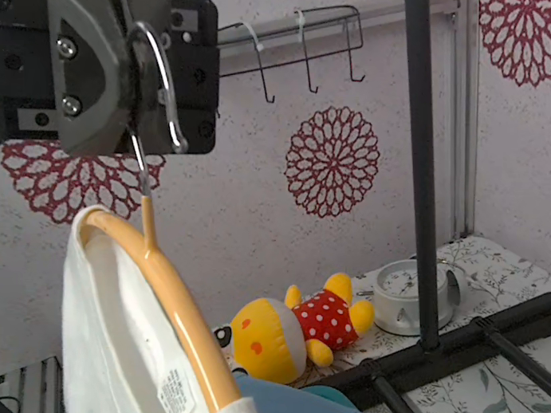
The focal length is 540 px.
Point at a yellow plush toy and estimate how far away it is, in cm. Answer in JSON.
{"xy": [281, 334], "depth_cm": 65.2}
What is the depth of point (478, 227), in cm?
98.7
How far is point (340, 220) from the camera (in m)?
0.917
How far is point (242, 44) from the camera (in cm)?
72.5
